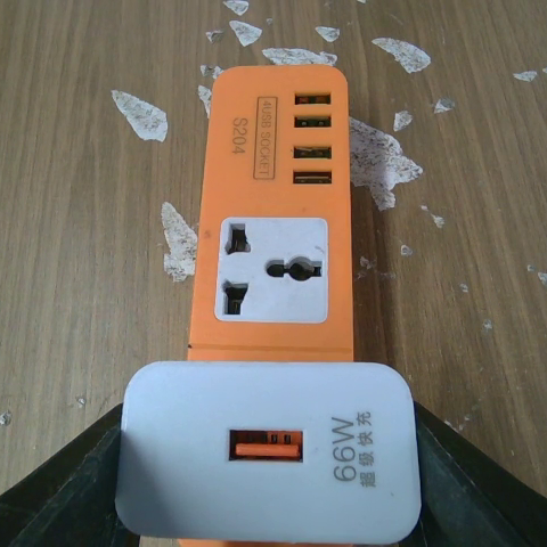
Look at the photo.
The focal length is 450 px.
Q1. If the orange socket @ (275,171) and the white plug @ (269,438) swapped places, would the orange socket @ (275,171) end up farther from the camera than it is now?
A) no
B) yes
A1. A

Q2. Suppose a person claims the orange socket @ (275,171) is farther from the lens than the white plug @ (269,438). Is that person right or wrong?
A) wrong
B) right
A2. B

